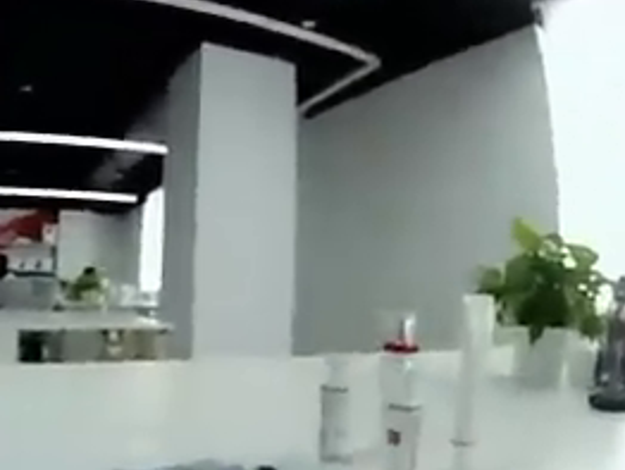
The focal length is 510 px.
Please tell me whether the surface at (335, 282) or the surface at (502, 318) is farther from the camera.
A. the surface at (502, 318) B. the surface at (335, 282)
B
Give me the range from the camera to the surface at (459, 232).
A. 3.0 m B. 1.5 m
A
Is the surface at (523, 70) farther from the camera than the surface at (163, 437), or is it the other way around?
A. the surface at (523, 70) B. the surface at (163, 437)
A
